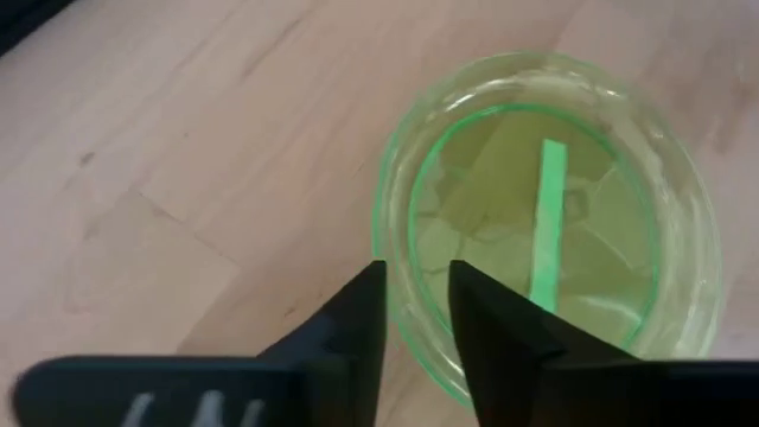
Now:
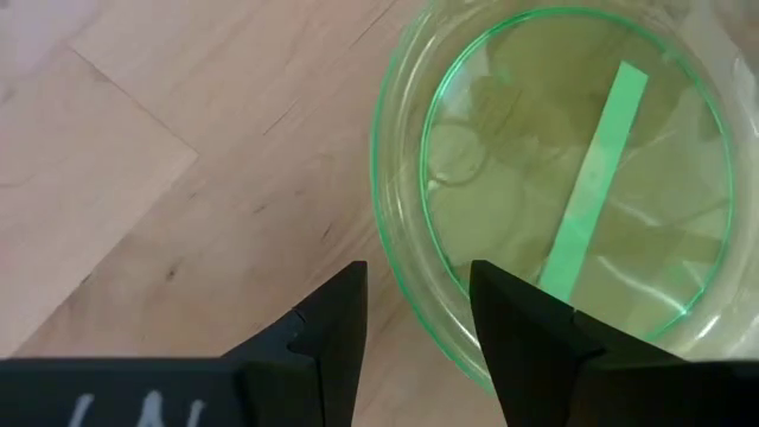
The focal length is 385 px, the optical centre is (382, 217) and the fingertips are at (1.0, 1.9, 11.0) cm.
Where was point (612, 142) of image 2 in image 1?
[552, 207]
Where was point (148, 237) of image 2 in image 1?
[203, 340]
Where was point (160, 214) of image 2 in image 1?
[212, 319]
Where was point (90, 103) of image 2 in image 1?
[154, 234]
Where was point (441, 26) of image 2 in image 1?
[412, 142]
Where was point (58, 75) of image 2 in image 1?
[129, 214]
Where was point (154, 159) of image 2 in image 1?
[207, 275]
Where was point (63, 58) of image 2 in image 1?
[132, 200]
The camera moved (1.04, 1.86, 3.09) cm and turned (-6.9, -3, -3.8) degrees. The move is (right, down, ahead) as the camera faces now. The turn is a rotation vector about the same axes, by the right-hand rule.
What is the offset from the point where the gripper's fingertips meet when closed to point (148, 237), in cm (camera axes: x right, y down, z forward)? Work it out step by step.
Same point in image 1: (203, 340)
Lens distortion: small
Corrected for the turn = (203, 340) rotated by (6.9, 3, 3.8) degrees = (226, 278)
Parallax in x = 226 - 148 = 78 px
Pixels from centre = 226 - 382 = -156 px
Depth = (focal length * move right - pixels from centre * move ahead) / parallax = (385 * 1.04 - (-156) * 3.09) / 78 = (400.4 - (-482.04)) / 78 = 882.44 / 78 = 11.3 cm
Right of the camera = (x - centre x) * depth / focal length = (148 - 382) * 11.3 / 385 = -6.9 cm
Down from the camera = (y - centre y) * depth / focal length = (237 - 217) * 11.3 / 385 = 0.6 cm
Offset = (right, down, depth) - fingertips = (-6.9, 0.6, 11.3) - (1.0, 1.9, 11.0) = (-7.9, -1.3, 0.3) cm
Is that point where the fingertips would close? no
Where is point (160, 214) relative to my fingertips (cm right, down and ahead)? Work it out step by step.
Same point in image 1: (212, 319)
Lens distortion: small
Corrected for the turn = (212, 319) rotated by (6.9, 3, 3.8) degrees = (234, 259)
Parallax in x = 234 - 160 = 74 px
Pixels from centre = 234 - 382 = -148 px
Depth = (focal length * move right - pixels from centre * move ahead) / parallax = (385 * 1.04 - (-148) * 3.09) / 74 = (400.4 - (-457.32)) / 74 = 857.72 / 74 = 11.6 cm
Right of the camera = (x - centre x) * depth / focal length = (160 - 382) * 11.6 / 385 = -6.7 cm
Down from the camera = (y - centre y) * depth / focal length = (214 - 217) * 11.6 / 385 = -0.1 cm
Offset = (right, down, depth) - fingertips = (-6.7, -0.1, 11.6) - (1.0, 1.9, 11.0) = (-7.7, -2.0, 0.6) cm
Is that point where the fingertips would close? no
